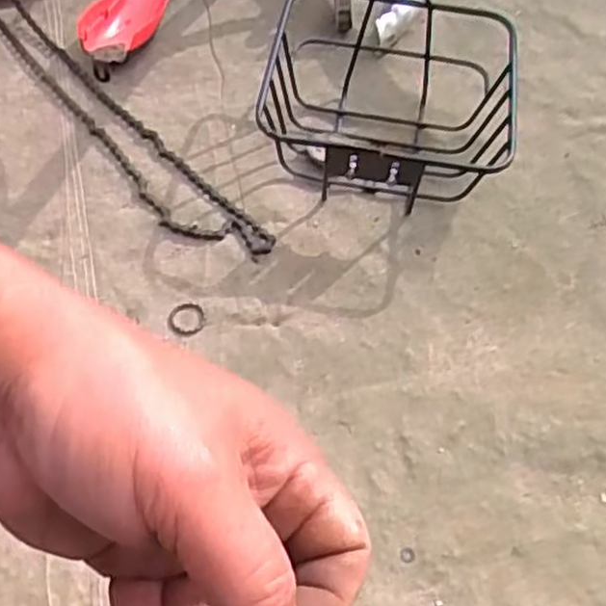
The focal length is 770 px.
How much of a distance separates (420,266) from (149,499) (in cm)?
65.5

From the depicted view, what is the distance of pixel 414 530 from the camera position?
68.6 centimetres

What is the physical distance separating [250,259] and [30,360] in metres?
0.610

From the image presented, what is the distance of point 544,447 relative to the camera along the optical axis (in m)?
0.729

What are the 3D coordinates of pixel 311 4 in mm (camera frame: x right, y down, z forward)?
(10, -347, 901)

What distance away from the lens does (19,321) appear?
0.697 feet

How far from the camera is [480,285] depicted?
2.671 ft

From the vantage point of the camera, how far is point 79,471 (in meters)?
0.194

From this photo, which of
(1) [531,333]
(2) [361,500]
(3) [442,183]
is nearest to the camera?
(2) [361,500]

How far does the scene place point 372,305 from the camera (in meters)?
0.793

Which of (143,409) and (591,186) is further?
(591,186)

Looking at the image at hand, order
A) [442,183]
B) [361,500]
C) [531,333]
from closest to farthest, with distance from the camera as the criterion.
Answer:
[361,500]
[531,333]
[442,183]

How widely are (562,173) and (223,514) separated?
79.8 cm

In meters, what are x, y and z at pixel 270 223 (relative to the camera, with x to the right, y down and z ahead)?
(-0.036, -0.087, 0.836)

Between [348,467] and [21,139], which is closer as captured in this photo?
[348,467]

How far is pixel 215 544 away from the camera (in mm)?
188

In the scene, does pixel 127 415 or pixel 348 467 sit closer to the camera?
pixel 127 415

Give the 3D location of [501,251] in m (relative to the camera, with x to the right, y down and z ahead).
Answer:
(0.213, -0.055, 0.837)

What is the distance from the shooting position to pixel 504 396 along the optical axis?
2.469ft

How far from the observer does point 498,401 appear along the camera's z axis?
0.750 meters

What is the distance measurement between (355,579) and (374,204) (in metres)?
0.655

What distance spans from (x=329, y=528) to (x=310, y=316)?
55.7 centimetres

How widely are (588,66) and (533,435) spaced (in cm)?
50.4
